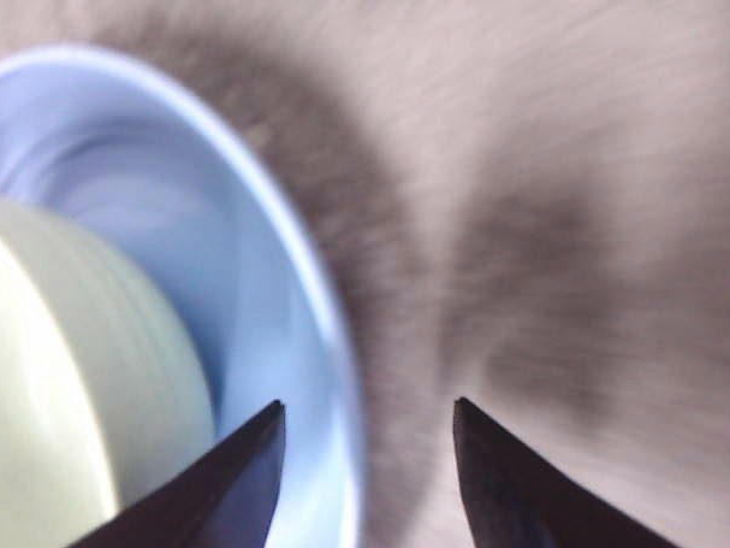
Please indicate whether the robot's gripper is to the left or right of the bowl at pixel column 81, row 398 in the image. Return JSON. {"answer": "right"}
As seen in the frame, on which horizontal side of the plate at pixel column 249, row 264 are the fingertips? Return JSON. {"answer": "right"}
which way does the plate at pixel column 249, row 264 move in the image to get to the bowl at pixel column 81, row 398, up or down? Return JSON. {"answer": "down"}
After a forward step of 2.8 centimetres, would the gripper's fingertips sit short of the plate at pixel column 249, row 264? Return JSON. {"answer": true}
